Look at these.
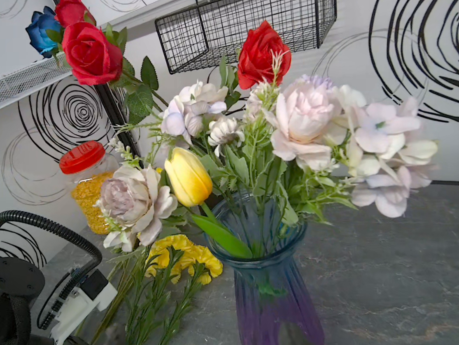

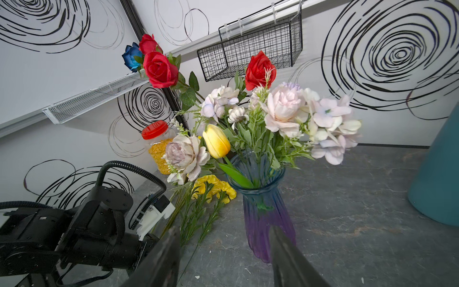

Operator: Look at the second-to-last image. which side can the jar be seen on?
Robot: left
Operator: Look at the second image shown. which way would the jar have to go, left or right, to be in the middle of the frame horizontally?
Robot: right
